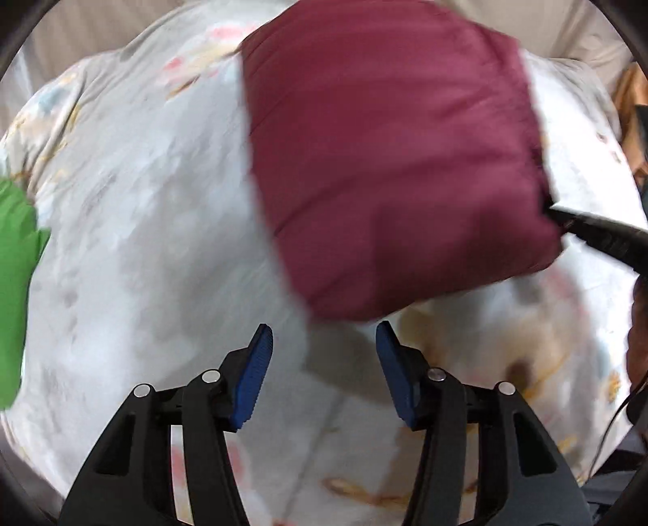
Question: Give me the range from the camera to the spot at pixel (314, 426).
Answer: 12.9 centimetres

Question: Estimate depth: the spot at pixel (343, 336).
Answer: 15.1 centimetres

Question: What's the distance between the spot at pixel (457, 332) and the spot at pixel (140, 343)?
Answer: 23.2 centimetres

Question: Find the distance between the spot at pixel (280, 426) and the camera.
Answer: 12.9 centimetres

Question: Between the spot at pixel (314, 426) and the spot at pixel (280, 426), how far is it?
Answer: 2.1 centimetres

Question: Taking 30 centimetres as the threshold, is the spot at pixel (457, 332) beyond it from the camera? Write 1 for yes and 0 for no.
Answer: 0

